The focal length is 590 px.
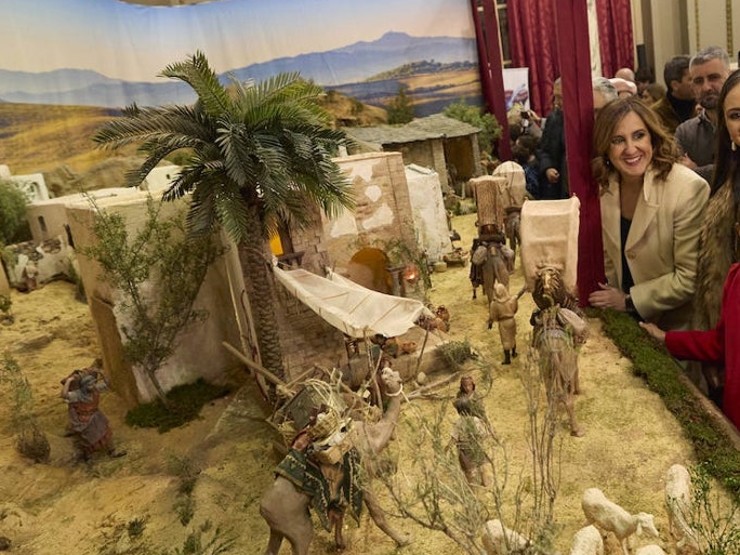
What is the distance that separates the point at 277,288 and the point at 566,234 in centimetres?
290

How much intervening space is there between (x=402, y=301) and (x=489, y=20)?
11018 mm

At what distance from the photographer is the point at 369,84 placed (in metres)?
15.8

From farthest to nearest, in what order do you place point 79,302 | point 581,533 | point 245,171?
point 79,302 → point 245,171 → point 581,533

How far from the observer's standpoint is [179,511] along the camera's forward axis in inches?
209

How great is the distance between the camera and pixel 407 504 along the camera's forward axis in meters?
2.98

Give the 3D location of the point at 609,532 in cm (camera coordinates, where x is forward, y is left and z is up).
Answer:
(337, -141, -149)

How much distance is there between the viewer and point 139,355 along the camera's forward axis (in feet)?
23.1

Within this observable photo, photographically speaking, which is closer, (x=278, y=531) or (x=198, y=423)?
(x=278, y=531)

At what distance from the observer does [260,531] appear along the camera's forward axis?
4764mm

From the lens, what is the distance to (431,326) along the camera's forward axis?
18.0 feet

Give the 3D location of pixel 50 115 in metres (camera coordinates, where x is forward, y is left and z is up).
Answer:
(11.65, 5.88, 3.05)

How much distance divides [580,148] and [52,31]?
1069 centimetres

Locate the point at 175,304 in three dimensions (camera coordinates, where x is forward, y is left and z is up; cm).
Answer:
(713, 219, -30)

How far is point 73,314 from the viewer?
1003 centimetres

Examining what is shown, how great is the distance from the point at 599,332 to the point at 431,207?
4.59 m

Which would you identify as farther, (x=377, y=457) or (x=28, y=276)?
(x=28, y=276)

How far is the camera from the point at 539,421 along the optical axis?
472 centimetres

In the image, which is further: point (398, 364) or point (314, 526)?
point (398, 364)

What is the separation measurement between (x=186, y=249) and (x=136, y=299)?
0.76 meters

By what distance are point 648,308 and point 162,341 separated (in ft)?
17.6

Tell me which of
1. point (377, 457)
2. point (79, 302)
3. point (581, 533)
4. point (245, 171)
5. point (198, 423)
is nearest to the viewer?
point (581, 533)

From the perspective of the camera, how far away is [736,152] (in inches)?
144
